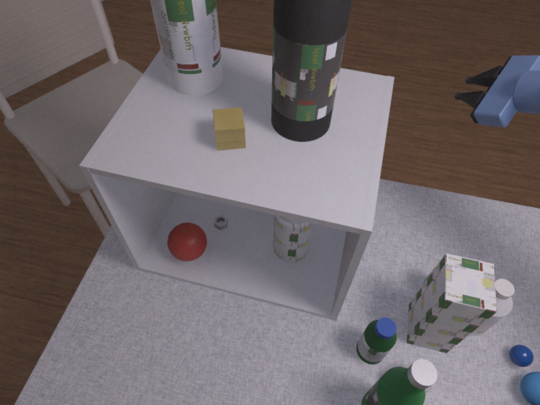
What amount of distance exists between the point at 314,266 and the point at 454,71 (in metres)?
1.824

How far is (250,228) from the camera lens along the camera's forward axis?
862 millimetres

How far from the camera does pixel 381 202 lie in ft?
3.015

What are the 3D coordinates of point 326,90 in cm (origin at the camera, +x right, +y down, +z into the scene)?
(7.2, -14.2, 53.3)

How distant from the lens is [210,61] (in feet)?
2.031

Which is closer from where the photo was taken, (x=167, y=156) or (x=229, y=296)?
(x=167, y=156)

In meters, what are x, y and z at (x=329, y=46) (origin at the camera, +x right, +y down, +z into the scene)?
(0.068, -0.178, 0.480)

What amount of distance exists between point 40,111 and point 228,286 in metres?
0.932

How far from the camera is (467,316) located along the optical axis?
60.3 centimetres

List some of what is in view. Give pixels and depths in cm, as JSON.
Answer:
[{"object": "box", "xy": [451, 303], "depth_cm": 58.6}, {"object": "ball", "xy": [520, 355], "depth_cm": 69.8}, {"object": "nut", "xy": [219, 219], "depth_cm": 86.5}, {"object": "bottle", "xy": [401, 388], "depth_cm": 53.0}]

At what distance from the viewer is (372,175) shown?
1.849 ft

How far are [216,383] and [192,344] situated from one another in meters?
0.080

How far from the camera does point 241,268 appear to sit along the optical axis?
80.8 centimetres

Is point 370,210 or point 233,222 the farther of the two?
point 233,222

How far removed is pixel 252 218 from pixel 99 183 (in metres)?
0.349

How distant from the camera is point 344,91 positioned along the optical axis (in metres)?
0.663

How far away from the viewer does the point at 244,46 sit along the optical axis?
2292 mm

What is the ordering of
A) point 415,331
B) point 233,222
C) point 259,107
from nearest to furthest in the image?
1. point 259,107
2. point 415,331
3. point 233,222
